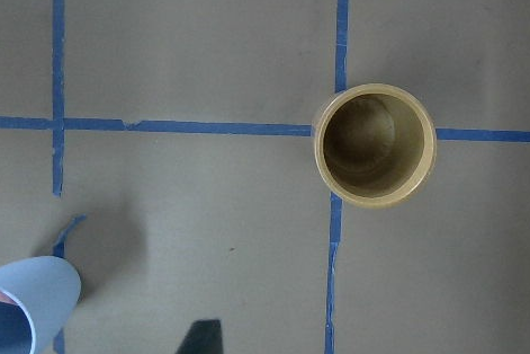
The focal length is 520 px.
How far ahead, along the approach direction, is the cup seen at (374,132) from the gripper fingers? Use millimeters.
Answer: 304 mm
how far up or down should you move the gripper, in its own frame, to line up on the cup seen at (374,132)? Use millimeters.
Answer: 36 mm up
